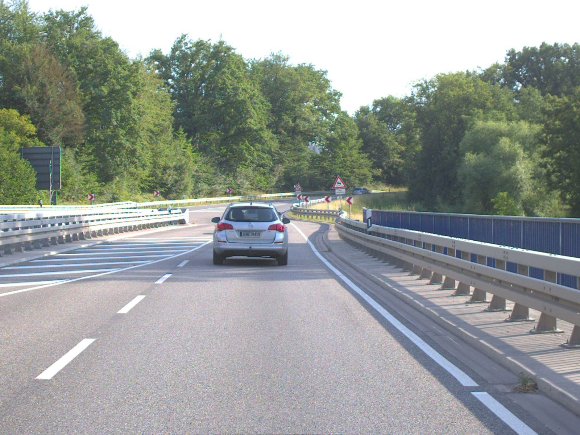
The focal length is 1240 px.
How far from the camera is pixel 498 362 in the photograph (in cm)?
1179

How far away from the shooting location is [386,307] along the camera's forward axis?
17988 millimetres

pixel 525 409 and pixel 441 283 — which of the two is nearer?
pixel 525 409

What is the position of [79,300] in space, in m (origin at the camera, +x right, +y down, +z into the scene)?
(-3.18, 1.24, 18.69)

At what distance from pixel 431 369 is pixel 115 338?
3915 millimetres

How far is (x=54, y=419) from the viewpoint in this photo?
8.50 m

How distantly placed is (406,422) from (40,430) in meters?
2.51

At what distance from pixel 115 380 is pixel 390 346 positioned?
3751 mm

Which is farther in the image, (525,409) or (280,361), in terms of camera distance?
(280,361)

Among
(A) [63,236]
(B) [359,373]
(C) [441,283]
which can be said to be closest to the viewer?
(B) [359,373]

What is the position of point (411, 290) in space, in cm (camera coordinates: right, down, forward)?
(199, 119, 2035)

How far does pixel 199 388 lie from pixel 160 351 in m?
2.55

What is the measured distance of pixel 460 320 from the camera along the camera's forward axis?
15183 mm

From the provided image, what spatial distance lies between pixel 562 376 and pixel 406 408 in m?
1.78

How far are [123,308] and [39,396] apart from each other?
7734 millimetres

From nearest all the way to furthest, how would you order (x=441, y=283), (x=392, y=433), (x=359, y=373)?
(x=392, y=433) → (x=359, y=373) → (x=441, y=283)

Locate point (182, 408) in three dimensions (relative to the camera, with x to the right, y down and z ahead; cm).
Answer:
(-78, 138, 899)

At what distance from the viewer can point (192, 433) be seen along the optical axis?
8.07 m

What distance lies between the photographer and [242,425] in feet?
27.7

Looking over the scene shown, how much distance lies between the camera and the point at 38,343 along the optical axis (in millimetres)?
13116

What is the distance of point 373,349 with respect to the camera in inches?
512

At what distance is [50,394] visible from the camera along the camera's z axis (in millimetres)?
9609

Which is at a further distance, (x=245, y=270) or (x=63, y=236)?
(x=63, y=236)
